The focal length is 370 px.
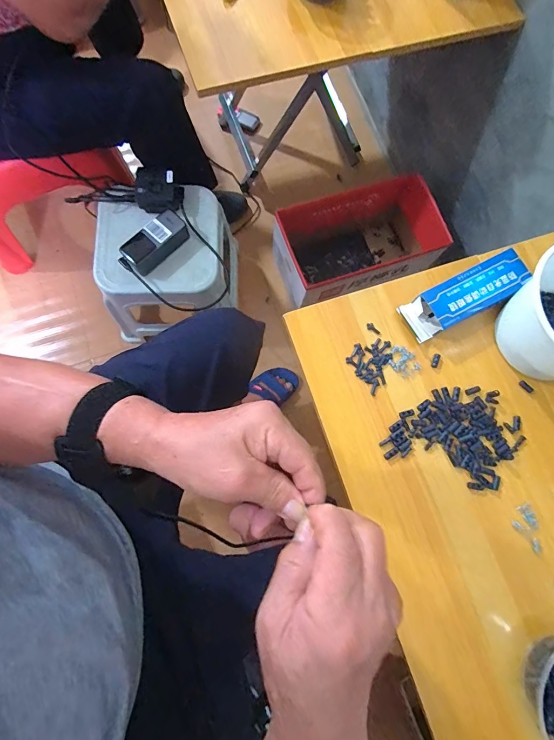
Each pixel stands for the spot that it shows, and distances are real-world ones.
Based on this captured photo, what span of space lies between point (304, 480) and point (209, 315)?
325 millimetres

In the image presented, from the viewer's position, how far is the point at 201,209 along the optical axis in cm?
78.2

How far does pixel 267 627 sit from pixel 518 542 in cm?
37.5

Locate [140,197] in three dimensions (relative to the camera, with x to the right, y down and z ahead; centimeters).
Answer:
(-27.9, -35.7, 75.3)

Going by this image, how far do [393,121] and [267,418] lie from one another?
1.22m

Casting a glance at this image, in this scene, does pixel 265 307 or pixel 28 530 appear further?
pixel 265 307

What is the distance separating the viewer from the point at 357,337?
494 mm

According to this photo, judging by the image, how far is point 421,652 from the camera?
466 mm

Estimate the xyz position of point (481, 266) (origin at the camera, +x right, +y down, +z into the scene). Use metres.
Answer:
(0.276, -0.140, 0.488)

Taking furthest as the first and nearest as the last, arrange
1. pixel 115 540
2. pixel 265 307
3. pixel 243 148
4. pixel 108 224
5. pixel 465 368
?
pixel 243 148
pixel 265 307
pixel 108 224
pixel 465 368
pixel 115 540

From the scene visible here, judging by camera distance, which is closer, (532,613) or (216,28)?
(532,613)

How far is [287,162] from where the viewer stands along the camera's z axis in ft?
3.73

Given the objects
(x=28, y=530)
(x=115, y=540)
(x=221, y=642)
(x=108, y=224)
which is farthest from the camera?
(x=108, y=224)

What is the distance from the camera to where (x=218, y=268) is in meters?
0.77

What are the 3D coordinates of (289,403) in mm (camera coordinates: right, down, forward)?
(34, 84, 968)

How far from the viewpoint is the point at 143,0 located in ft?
3.63

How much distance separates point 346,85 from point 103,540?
1510mm

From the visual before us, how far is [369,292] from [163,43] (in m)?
1.18

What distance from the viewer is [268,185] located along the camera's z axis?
44.06 inches

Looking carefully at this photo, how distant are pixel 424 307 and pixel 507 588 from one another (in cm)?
34.8

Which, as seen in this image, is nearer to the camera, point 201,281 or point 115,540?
point 115,540

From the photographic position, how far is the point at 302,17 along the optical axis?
2.057ft

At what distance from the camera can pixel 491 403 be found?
476 millimetres
